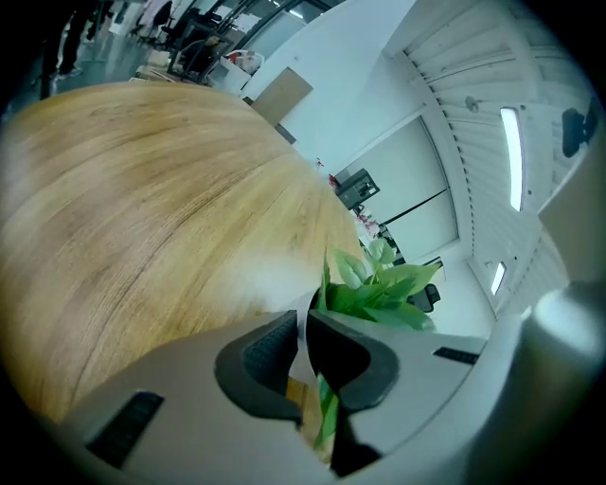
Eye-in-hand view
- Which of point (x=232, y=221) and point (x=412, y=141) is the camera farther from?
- point (x=412, y=141)
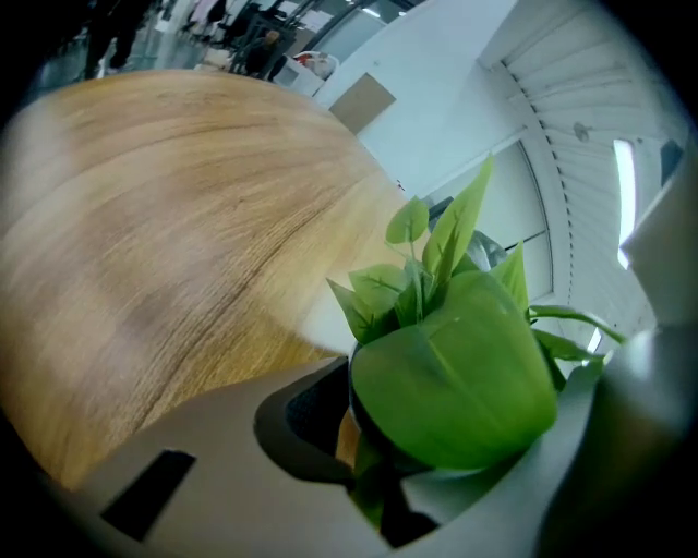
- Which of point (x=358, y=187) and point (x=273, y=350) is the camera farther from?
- point (x=358, y=187)
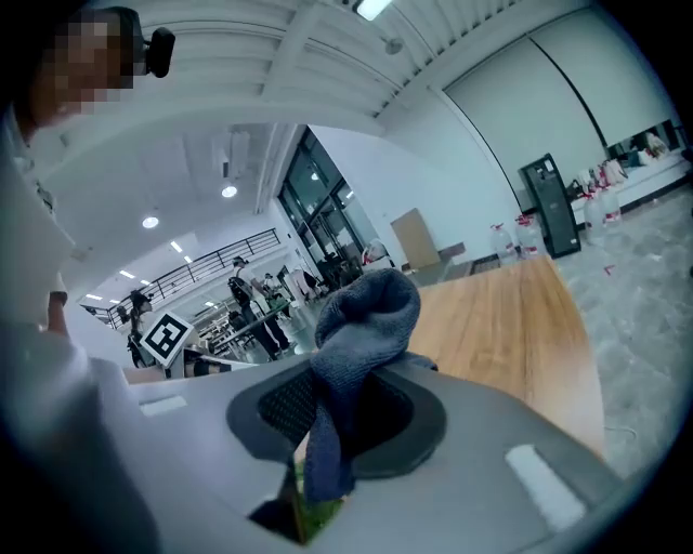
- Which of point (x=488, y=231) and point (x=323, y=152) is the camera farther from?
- point (x=323, y=152)
